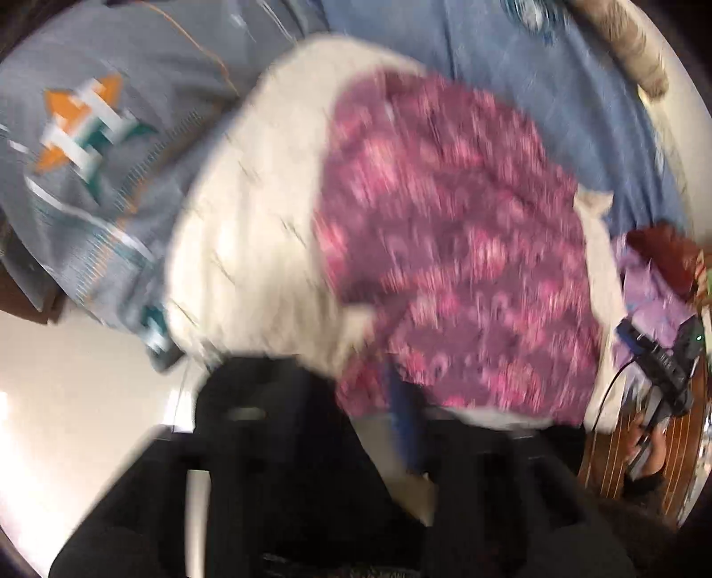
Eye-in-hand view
Answer this for the image: the surface at (260, 308) closer to the camera than the surface at (382, 64)? Write 1 for yes and 0 for no. 1
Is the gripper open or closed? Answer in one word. Open
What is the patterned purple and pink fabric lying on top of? A cream-colored cloth
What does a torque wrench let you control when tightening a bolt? How much turning force is applied
I want to know how far the spot at (249, 231) is from the surface at (382, 64). Write numbers in words. sixteen inches
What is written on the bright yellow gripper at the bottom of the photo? The gripper is black, not yellow
